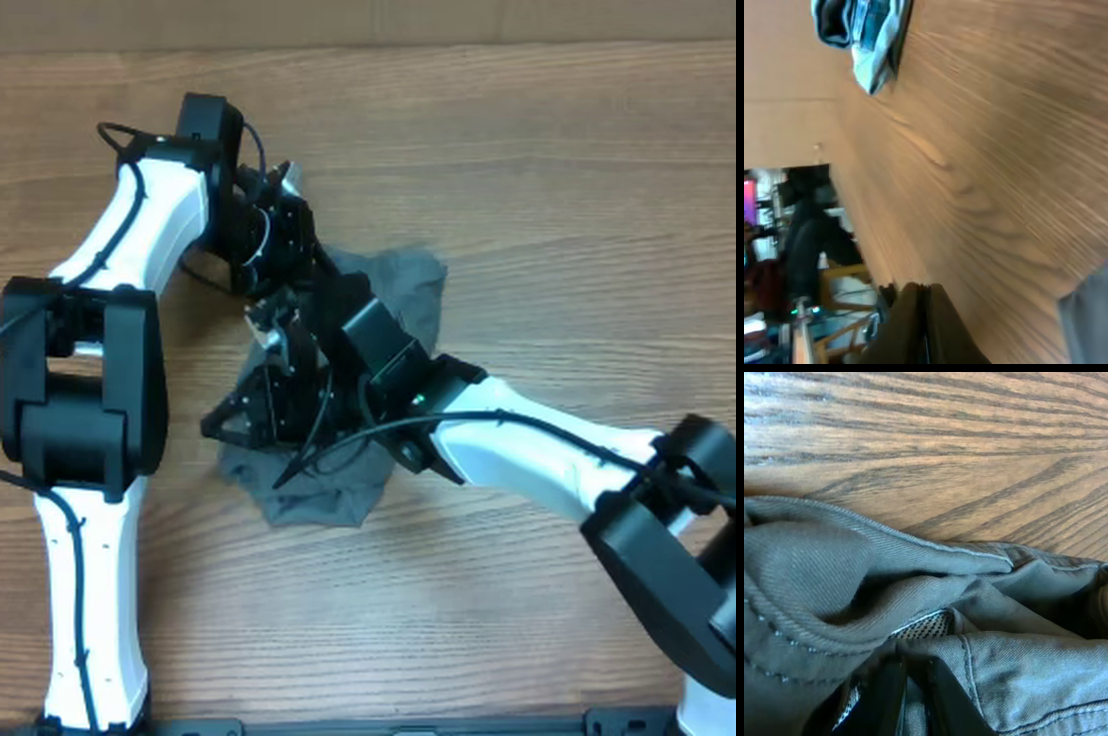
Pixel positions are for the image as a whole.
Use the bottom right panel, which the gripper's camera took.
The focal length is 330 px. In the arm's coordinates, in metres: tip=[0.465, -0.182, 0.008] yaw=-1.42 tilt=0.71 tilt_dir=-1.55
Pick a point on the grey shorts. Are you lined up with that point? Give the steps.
Grey shorts: pixel (795, 583)
Going straight down, the gripper lands at: (876, 634)
Gap right in the image ≈ -0.027 m
Gap up in the image ≈ 0.043 m
Image right, in the arm's axes = (cos(yaw), sin(yaw)) = (cos(-1.42), sin(-1.42)) = (0.150, -0.989)
Image up, in the arm's axes = (-sin(yaw), cos(yaw)) = (0.989, 0.150)
Move = gap right * image right + gap up * image up = -0.027 * (0.150, -0.989) + 0.043 * (0.989, 0.150) = (0.038, 0.033) m
New position = tip + move = (0.465, -0.182) + (0.038, 0.033) = (0.503, -0.149) m
Distance to move = sqrt(0.038^2 + 0.033^2) = 0.050 m
Lined up (within 0.02 m)? 0.050 >= 0.02, so no
